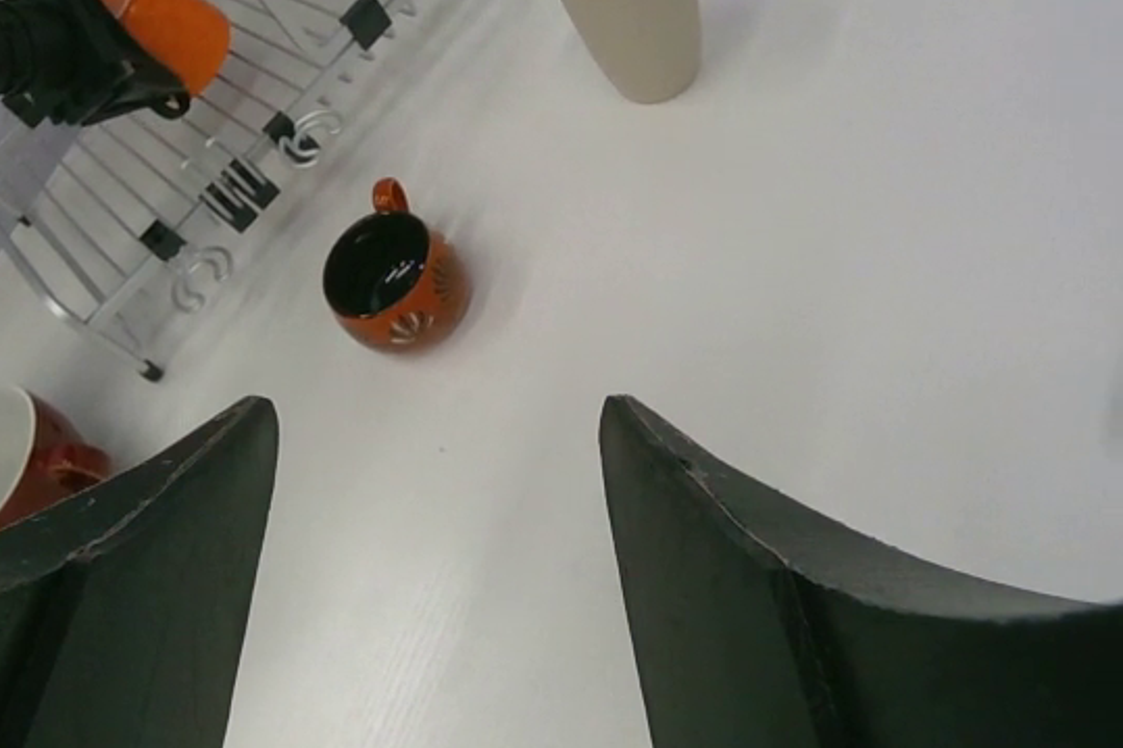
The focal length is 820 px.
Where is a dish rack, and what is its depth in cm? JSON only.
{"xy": [119, 215], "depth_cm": 71.6}
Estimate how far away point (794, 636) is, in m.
0.067
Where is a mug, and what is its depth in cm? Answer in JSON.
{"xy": [398, 305], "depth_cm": 45.4}
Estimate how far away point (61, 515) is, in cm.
9.0
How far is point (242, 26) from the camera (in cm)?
77.6
